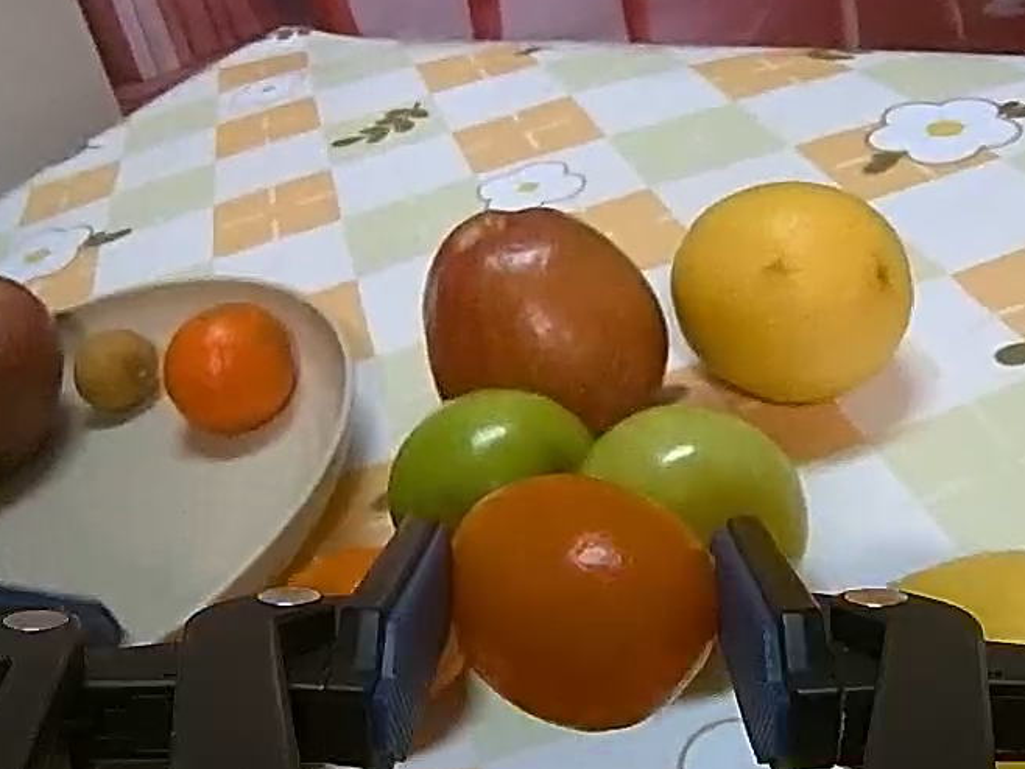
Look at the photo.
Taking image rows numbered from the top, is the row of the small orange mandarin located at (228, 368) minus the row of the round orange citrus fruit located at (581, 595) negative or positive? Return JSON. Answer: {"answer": "negative"}
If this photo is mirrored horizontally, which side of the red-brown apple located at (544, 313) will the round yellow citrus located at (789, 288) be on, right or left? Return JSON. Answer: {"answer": "left"}
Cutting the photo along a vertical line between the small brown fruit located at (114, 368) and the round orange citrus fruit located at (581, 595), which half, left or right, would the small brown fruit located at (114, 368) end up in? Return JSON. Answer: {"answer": "left"}
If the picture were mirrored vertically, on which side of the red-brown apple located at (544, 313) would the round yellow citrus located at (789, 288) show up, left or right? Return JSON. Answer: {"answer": "right"}
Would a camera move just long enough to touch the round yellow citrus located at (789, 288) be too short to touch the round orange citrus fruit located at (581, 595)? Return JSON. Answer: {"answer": "no"}
